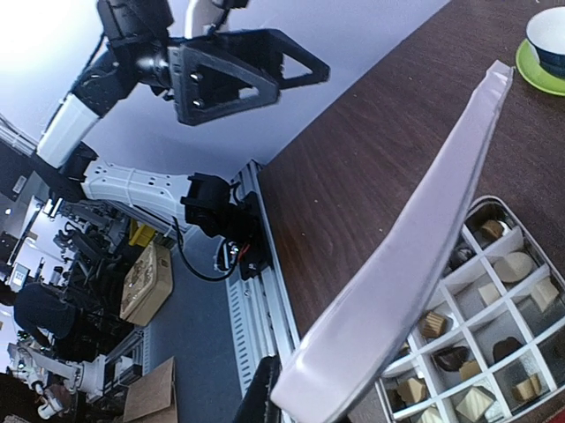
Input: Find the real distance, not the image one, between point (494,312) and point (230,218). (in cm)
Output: 42.1 cm.
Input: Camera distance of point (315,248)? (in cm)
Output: 44.1 cm.
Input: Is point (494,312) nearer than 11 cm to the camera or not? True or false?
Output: False.
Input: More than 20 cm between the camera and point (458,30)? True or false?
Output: True.
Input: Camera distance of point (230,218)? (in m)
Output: 0.513 m.
